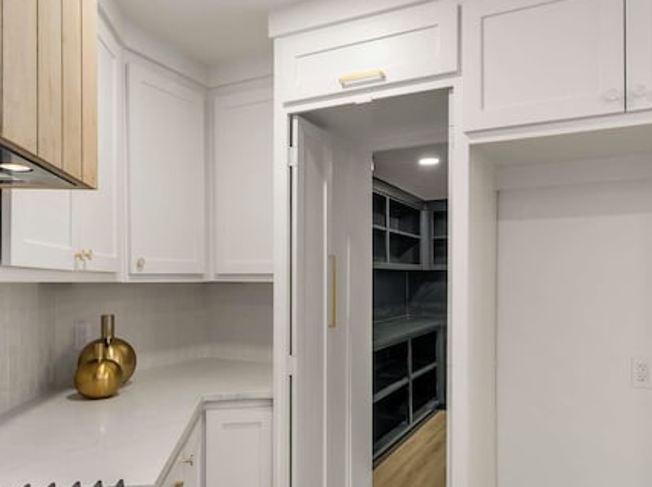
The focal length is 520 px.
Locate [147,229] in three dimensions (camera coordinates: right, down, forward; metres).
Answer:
(-0.75, -0.05, 2.26)

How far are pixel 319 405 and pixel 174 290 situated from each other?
112 centimetres

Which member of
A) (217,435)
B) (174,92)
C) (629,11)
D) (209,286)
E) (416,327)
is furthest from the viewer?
(416,327)

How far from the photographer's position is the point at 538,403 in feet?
6.97

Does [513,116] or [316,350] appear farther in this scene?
[316,350]

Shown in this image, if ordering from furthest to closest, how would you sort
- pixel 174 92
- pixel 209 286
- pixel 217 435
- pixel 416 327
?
pixel 416 327, pixel 209 286, pixel 174 92, pixel 217 435

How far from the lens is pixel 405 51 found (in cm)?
185

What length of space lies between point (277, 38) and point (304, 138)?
1.27ft

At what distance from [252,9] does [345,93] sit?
0.54 metres

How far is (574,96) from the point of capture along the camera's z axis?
5.16 ft

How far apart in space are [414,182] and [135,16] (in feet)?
8.05

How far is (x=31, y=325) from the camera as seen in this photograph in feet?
6.78

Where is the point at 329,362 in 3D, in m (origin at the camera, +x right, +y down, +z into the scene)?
(0.02, 0.54, 2.30)

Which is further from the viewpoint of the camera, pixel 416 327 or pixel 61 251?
pixel 416 327

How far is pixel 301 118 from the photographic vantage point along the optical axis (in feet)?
6.95

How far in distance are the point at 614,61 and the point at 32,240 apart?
5.57 feet

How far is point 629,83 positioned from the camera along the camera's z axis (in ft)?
4.92

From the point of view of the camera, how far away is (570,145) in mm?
1794

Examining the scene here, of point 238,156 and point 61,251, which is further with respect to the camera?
point 238,156

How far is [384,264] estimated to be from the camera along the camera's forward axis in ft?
13.5

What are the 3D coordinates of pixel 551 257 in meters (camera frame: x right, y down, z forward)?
(0.95, 0.06, 2.14)

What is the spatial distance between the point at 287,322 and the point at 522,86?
1.18m

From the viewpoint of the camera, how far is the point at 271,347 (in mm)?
2828
